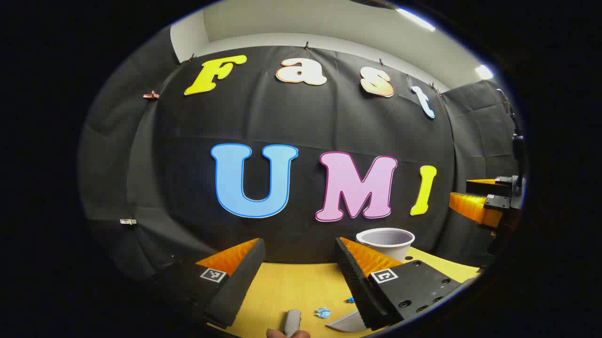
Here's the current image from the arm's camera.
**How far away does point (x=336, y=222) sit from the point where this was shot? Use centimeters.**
Close to 53.9 cm.

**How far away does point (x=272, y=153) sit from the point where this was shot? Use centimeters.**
Close to 50.7 cm.

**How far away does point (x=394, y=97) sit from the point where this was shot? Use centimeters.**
Close to 55.6 cm.

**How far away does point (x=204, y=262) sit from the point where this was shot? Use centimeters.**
Close to 7.5 cm.

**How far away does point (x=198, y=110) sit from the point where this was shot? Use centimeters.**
Close to 48.3 cm.

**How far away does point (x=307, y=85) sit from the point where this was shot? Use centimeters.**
Close to 52.4 cm.

